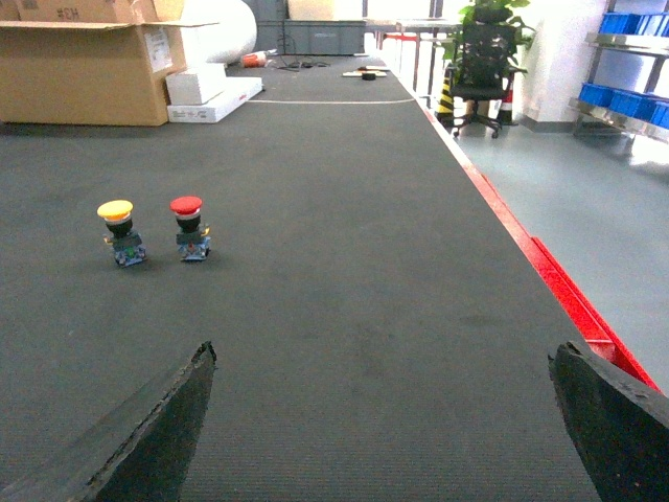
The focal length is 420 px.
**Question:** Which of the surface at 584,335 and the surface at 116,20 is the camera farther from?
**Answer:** surface at 116,20

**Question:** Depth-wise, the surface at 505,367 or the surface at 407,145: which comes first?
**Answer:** surface at 505,367

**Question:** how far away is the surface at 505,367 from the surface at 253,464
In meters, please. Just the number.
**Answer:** 0.237

